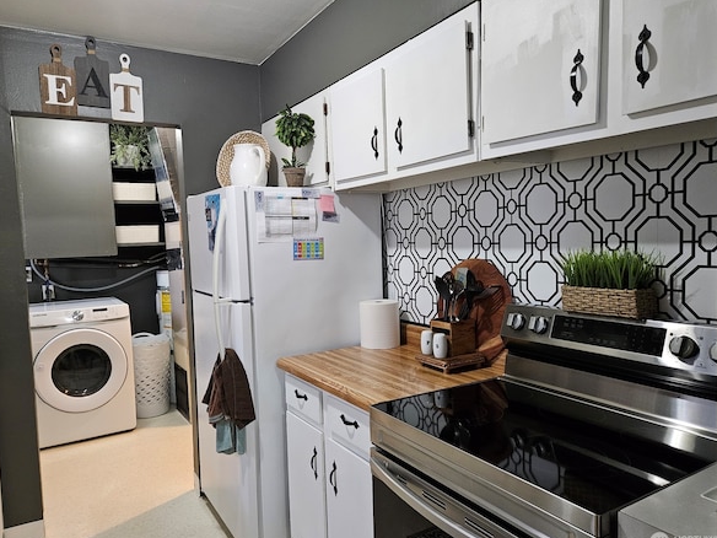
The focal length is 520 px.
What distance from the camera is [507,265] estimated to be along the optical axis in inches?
76.6

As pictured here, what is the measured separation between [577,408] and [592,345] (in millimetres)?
175

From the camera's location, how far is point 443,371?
1.86 metres

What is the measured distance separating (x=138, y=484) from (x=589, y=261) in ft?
9.47

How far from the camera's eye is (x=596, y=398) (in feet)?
4.72

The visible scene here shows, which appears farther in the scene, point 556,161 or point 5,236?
point 5,236

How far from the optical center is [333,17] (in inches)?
94.8

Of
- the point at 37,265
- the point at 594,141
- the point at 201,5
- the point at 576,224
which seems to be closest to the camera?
the point at 594,141

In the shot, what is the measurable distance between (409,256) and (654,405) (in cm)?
131

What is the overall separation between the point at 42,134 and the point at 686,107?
4002 mm

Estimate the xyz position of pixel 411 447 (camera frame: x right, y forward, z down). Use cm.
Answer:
(14, 136, 46)

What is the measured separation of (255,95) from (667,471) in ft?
9.03

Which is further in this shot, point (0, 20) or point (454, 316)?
point (0, 20)

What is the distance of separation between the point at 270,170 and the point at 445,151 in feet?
4.59

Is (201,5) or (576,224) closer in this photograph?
(576,224)

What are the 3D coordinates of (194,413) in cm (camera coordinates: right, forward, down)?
(-95, 304, 84)

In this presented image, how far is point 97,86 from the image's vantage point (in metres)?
2.62

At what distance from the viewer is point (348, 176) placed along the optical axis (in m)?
2.24

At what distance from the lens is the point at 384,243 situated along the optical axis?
8.53 feet

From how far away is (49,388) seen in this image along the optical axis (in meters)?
3.67

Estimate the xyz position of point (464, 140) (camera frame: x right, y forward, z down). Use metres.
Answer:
(0.33, 1.63, -0.40)

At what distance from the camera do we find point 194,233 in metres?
2.64

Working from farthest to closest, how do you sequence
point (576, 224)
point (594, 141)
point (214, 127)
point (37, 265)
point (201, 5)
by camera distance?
point (37, 265), point (214, 127), point (201, 5), point (576, 224), point (594, 141)
